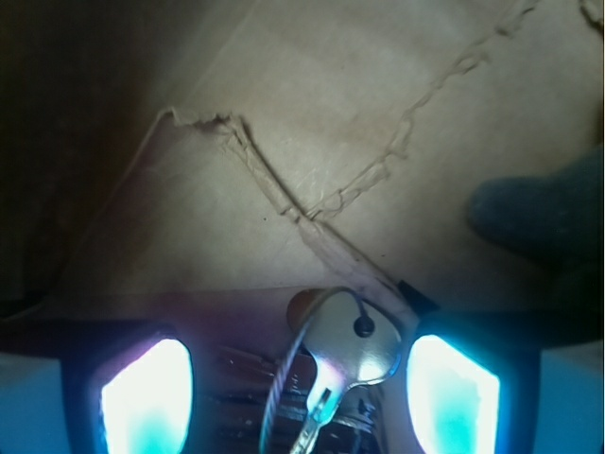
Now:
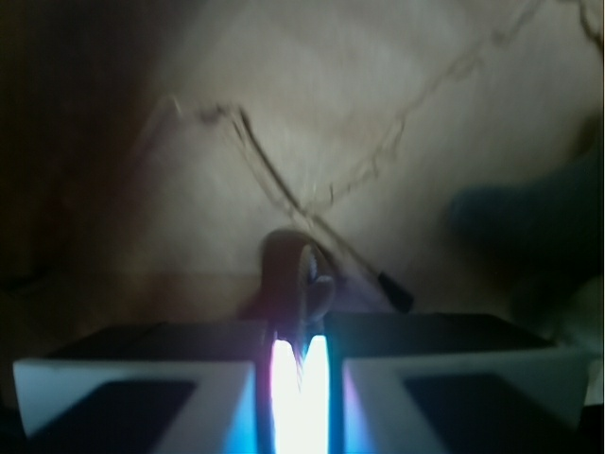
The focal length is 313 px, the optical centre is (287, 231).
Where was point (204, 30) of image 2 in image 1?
[203, 42]
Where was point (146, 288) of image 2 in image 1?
[145, 312]
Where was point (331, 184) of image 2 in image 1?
[339, 189]
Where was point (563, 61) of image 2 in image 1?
[569, 50]
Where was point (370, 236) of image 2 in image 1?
[384, 243]
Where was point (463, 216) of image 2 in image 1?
[484, 215]
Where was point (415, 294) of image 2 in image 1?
[439, 304]
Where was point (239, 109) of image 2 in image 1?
[240, 118]
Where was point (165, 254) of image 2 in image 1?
[166, 274]
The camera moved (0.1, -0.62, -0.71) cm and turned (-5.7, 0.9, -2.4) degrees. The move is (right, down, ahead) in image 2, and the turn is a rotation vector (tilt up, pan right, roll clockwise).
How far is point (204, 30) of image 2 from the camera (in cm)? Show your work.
In image 1: (203, 42)
Lens distortion: too large to triangulate
Depth by eye ≈ 9.8 cm
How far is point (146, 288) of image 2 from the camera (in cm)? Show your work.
In image 1: (145, 312)
Lens distortion: small
Without the rotation = (145, 312) rotated by (5.7, -0.9, 2.4) degrees = (139, 274)
Disparity in y = 274 − 288 = -14 px
Pixels from centre = 274 − 231 = 43 px
Depth = (focal length × move down − pixels from centre × move ahead) ÷ disparity = (313 × (-0.62) − 43 × (-0.71)) ÷ (-14) = (-194.06 − (-30.53)) ÷ (-14) = -163.53 ÷ (-14) = 11.7 cm
